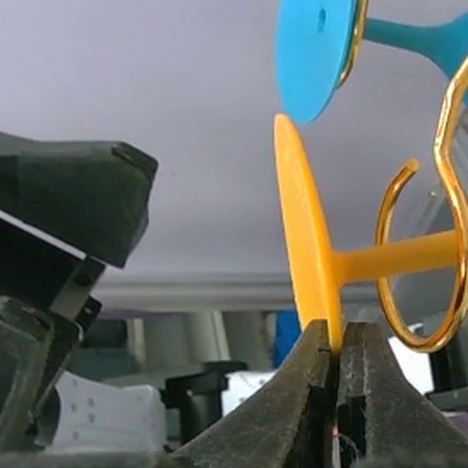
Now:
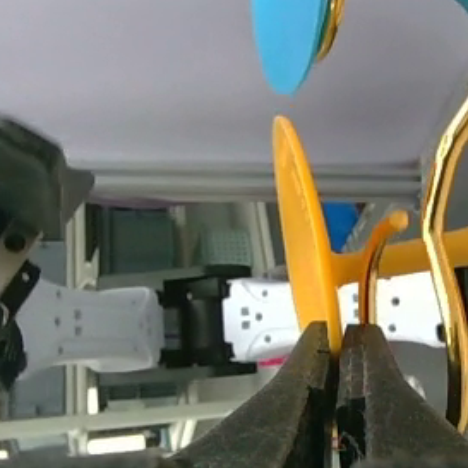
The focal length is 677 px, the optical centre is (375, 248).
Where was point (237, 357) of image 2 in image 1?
hidden
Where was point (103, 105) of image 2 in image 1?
hidden
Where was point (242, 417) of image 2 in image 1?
on the gripper
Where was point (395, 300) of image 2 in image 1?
hidden
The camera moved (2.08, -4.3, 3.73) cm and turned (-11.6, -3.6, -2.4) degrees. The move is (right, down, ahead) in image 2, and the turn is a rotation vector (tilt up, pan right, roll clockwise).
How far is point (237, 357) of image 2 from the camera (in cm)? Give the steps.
Match in image 1: hidden, so can't triangulate
Depth ≈ 51.6 cm
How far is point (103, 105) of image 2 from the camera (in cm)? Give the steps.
Match in image 1: hidden, so can't triangulate
Depth ≈ 61.1 cm
